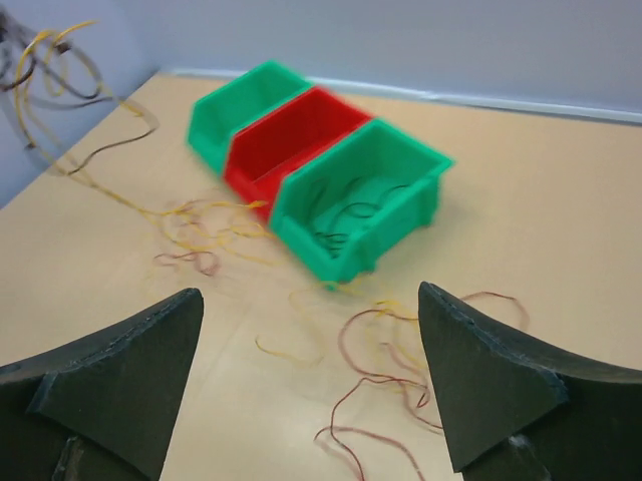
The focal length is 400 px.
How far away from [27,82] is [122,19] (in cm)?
23.6

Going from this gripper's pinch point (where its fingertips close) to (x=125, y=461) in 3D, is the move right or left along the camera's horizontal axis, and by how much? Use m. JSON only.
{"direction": "left", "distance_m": 0.041}

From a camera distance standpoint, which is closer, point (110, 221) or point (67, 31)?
point (110, 221)

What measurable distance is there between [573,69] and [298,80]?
36.4cm

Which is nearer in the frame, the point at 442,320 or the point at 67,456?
the point at 67,456

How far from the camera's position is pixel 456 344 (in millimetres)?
107

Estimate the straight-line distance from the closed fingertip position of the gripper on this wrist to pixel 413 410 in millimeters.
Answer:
248

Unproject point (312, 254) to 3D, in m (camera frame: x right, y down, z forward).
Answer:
(-0.011, 0.011, 0.415)

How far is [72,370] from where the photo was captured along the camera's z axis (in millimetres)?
73

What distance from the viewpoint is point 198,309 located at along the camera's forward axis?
14.3 cm

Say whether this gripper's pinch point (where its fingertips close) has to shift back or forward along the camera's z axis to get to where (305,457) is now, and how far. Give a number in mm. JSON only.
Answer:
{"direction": "forward", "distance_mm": 189}

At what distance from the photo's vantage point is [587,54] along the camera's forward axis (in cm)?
48.9

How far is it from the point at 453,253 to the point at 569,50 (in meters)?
0.31

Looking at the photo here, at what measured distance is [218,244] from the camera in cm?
50.7

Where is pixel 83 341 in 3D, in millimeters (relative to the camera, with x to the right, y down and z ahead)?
(-57, 23, 93)

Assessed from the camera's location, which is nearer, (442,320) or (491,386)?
(491,386)

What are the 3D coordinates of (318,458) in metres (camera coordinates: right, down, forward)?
(-0.004, 0.183, 0.335)

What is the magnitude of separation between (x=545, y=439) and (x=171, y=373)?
0.10 m

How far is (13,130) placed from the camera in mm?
676

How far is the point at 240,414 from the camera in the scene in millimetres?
371

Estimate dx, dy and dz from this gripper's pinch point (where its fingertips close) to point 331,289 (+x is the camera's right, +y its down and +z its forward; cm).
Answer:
(1.5, 3.1, 28.5)

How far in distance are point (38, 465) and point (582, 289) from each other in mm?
436

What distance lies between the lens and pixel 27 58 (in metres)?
0.67

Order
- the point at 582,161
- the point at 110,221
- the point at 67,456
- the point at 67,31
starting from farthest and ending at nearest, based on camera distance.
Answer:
the point at 67,31 > the point at 110,221 > the point at 582,161 > the point at 67,456

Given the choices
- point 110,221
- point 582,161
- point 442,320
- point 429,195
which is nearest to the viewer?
point 442,320

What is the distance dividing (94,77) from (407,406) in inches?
32.56

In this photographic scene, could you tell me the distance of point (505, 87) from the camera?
1.862ft
